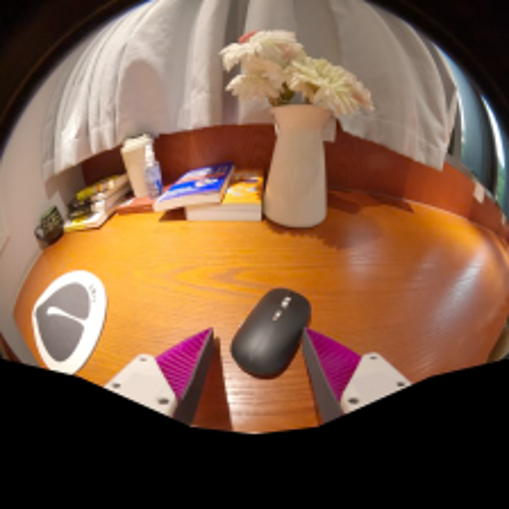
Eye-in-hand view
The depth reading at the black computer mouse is 17cm.
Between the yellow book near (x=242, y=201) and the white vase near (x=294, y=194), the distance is 10cm.
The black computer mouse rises 3cm from the work surface.
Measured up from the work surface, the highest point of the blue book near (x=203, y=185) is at 6cm.
